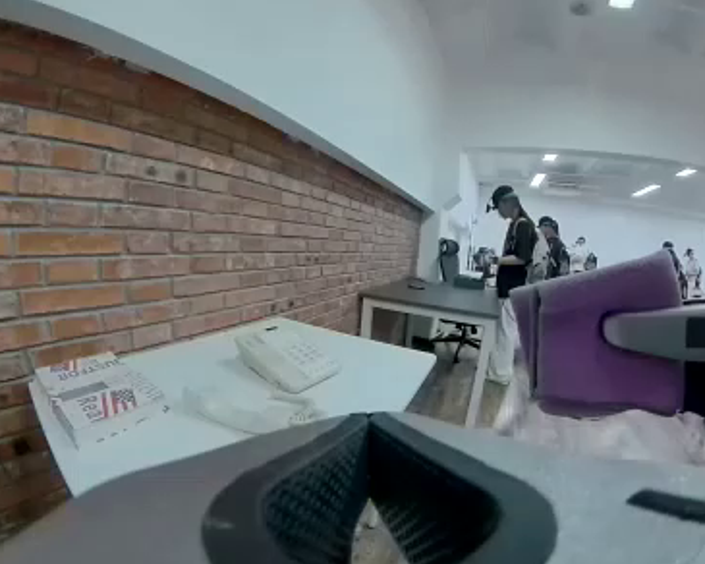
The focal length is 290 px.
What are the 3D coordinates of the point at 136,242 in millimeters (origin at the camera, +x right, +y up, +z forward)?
(-521, 92, 612)

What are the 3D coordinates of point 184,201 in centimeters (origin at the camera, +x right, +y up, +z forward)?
(-45.3, 21.3, 71.2)

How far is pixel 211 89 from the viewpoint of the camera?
63.1 cm

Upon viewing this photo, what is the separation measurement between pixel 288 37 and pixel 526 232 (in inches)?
84.32

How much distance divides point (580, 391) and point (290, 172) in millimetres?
1113

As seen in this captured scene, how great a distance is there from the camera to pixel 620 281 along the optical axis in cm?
15.6

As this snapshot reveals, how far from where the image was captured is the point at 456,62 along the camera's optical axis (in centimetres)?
257.9

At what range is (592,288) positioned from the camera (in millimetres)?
166

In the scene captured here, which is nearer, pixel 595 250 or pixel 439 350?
pixel 439 350

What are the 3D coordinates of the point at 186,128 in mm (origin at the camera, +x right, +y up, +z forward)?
(-449, 409, 670)

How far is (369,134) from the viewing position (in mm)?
1311

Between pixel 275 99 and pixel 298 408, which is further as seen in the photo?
pixel 275 99

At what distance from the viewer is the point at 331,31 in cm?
91.0

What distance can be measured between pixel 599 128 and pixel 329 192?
267.8cm

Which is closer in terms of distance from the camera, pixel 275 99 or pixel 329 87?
pixel 275 99

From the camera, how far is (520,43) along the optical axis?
217.3cm

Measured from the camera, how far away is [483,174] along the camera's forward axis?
423.0 cm

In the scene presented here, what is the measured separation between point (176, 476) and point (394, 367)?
705 mm

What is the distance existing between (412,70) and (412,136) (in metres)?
0.481

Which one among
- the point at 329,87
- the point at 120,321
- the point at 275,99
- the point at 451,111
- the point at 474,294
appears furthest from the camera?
the point at 451,111

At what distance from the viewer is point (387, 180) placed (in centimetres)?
161.0

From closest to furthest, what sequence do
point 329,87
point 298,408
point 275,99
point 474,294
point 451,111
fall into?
point 298,408
point 275,99
point 329,87
point 474,294
point 451,111

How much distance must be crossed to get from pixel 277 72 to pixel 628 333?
970mm
